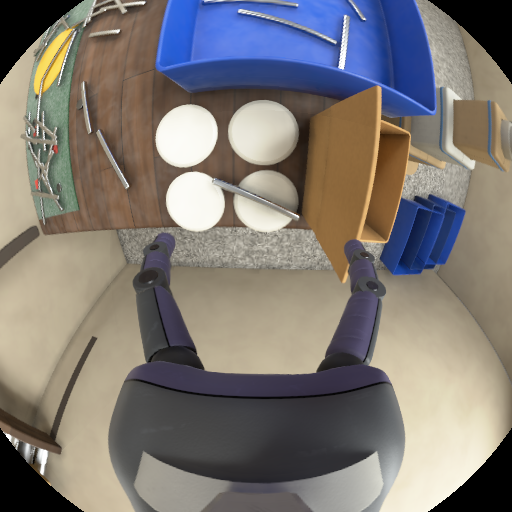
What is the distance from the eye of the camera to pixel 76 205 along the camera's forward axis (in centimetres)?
36.1

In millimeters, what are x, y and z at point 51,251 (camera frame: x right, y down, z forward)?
(-1103, -24, 560)

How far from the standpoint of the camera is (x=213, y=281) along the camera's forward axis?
1.211 meters

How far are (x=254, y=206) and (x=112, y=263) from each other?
1.350 metres

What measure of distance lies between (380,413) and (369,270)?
3.34 inches

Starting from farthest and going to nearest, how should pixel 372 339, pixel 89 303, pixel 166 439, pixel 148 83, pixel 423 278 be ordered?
pixel 423 278, pixel 89 303, pixel 148 83, pixel 372 339, pixel 166 439

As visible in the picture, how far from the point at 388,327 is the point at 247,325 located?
84.0 centimetres

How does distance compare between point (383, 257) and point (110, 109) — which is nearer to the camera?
point (110, 109)

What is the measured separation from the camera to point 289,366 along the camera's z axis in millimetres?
718

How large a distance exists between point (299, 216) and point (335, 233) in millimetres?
173

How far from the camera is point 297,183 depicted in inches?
14.37

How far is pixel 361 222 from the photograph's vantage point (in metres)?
0.157

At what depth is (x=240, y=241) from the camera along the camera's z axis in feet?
4.097

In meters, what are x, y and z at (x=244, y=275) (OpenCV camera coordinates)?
(-0.080, 0.135, 1.279)

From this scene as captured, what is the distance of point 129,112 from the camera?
26.0 centimetres

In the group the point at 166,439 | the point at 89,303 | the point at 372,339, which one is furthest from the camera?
the point at 89,303

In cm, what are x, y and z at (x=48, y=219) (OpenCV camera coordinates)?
(-79.6, -14.0, 37.7)

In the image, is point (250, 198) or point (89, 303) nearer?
point (250, 198)

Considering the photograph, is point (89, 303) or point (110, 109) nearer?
point (110, 109)

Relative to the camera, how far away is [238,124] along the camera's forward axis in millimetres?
295

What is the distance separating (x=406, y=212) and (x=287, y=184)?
1.158 m

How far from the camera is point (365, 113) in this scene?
117 millimetres

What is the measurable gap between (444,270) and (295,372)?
2036 mm
